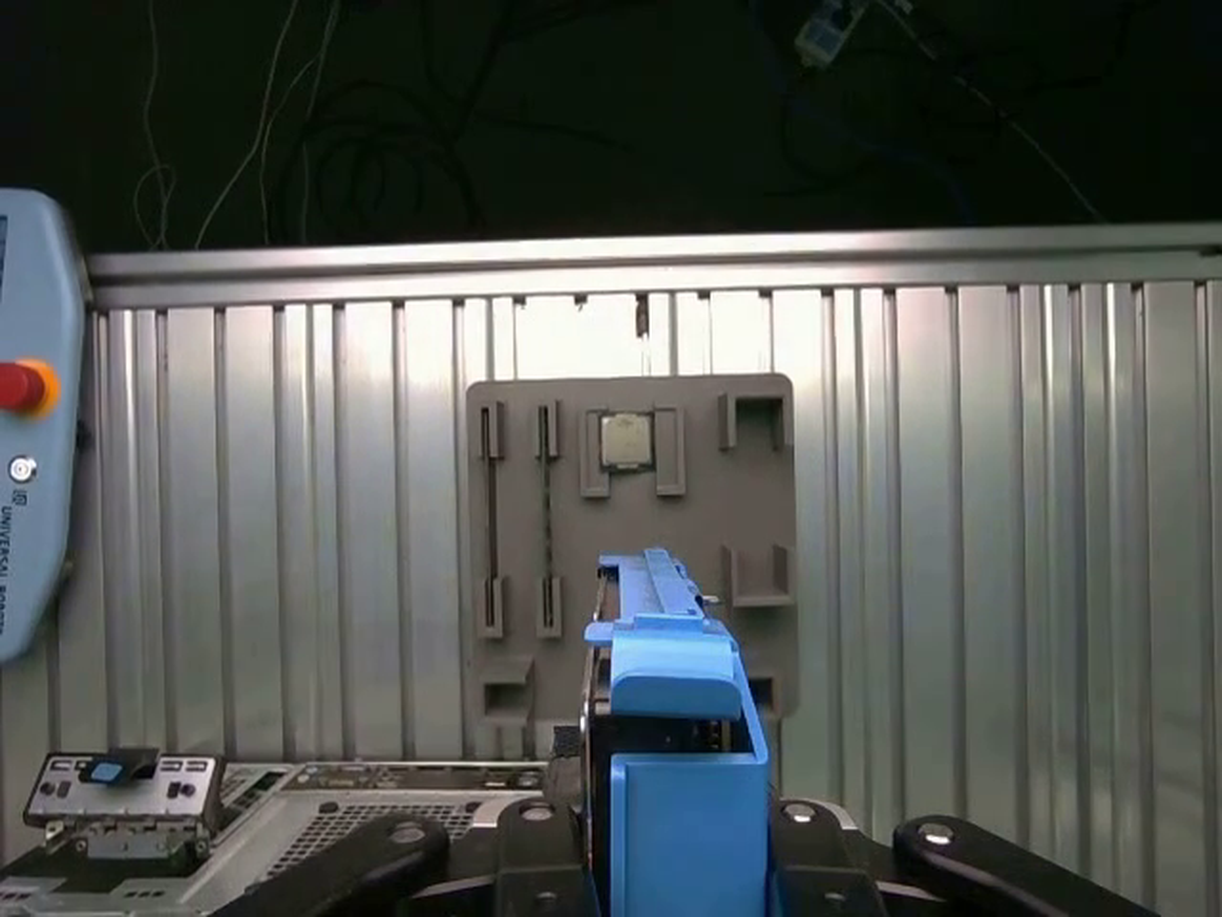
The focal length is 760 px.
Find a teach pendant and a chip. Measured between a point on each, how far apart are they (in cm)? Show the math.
Teach pendant: at (29, 423), depth ≈ 46.3 cm
Chip: at (621, 440), depth ≈ 47.3 cm
Difference across the image ≈ 36.7 cm
Depth difference = 47.3 − 46.3 = 1.0 cm
Straight-line distance = √(difference across the image² + depth difference²) = √(36.7² + 1.0²) = 36.7 cm
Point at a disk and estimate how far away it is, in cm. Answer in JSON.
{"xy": [669, 726], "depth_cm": 10.9}
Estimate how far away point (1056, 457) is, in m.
0.48
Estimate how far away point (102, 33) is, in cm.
135.7
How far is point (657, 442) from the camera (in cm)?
47.4
